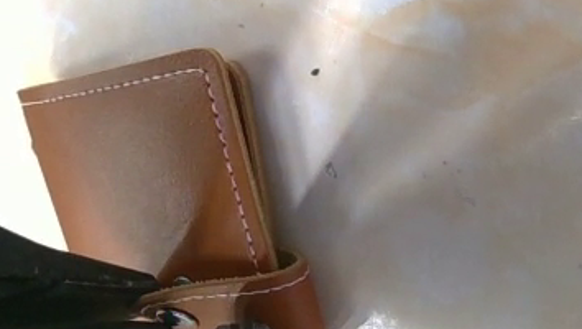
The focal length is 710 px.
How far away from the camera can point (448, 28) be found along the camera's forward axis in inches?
4.57

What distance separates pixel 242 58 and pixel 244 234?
0.118 feet

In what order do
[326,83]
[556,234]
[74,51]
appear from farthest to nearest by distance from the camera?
[74,51], [326,83], [556,234]

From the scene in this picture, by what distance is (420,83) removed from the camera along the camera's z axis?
0.122m

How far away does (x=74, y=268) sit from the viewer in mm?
134

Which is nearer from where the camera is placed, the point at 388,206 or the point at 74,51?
the point at 388,206

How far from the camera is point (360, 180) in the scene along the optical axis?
13.6cm

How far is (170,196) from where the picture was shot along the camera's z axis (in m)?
0.157

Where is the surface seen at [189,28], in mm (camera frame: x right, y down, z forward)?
(-22, -28, 154)

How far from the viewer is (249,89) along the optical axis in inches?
5.80

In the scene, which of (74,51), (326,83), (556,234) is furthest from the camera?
(74,51)

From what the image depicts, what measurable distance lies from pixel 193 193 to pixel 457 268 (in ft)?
0.191

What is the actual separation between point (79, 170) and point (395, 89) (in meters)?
0.084

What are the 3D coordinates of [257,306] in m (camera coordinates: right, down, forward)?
(-0.007, 0.030, 0.146)

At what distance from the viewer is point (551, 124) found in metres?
0.110

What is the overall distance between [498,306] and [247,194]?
54 mm

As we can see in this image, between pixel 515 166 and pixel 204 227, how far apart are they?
0.068 m

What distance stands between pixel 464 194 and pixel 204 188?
5.6 centimetres

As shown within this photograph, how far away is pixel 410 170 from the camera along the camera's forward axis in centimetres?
12.8

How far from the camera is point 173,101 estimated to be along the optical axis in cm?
14.9

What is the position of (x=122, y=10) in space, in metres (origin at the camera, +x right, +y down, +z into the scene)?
(-0.039, -0.035, 0.166)

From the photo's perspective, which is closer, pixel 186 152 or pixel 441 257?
pixel 441 257
